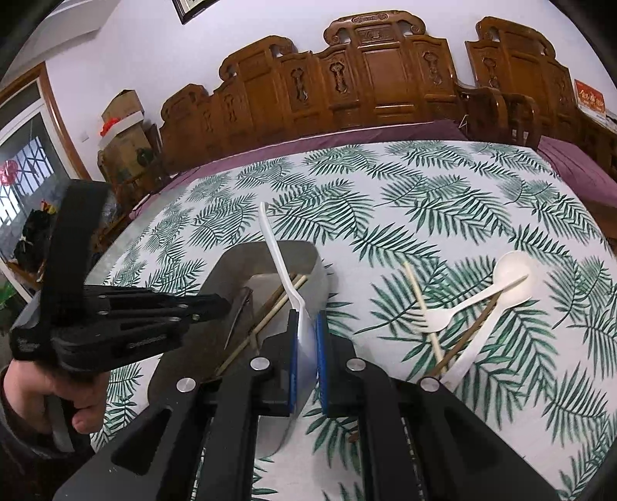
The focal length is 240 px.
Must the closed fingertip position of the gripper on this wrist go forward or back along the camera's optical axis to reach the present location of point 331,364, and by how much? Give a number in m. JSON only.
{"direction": "back", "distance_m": 0.047}

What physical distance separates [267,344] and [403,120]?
1.21 metres

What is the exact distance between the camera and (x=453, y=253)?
237 mm

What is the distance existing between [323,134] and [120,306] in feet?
3.90

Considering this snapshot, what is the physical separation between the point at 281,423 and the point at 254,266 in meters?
0.19

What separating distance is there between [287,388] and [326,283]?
6.78 inches

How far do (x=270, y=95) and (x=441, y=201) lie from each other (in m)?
1.25

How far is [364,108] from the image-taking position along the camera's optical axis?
3.238ft

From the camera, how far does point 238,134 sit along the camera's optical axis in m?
1.32

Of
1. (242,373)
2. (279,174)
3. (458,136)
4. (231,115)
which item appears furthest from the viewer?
(231,115)

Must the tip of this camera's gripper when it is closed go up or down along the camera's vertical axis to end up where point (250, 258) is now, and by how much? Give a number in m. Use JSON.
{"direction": "up", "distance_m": 0.039}

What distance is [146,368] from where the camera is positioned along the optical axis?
0.798 ft

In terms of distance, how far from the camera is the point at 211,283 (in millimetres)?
251

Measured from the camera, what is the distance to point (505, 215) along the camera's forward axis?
24.5 centimetres

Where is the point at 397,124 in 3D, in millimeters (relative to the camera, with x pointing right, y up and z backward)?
(442, 663, -961)

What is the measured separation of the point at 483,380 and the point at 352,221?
26.0cm

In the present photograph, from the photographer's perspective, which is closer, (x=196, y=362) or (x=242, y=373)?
(x=242, y=373)

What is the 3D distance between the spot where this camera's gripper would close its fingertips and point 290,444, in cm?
11.7

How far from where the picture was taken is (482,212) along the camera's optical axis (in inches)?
10.37

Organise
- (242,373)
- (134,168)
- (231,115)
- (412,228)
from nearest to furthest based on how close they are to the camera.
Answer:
(242,373) < (412,228) < (231,115) < (134,168)

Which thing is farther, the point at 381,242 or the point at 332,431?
the point at 381,242

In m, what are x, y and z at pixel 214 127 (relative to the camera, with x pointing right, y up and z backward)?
(-0.635, 0.906, -1.353)

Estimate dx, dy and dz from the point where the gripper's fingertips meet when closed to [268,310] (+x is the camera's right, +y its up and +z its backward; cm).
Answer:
(-4.4, -1.9, -12.8)

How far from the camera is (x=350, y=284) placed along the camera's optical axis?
25.4 centimetres

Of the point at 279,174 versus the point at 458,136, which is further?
the point at 458,136

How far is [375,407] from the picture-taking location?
58 millimetres

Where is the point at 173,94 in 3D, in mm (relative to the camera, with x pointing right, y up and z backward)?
(-1036, 1286, -1282)
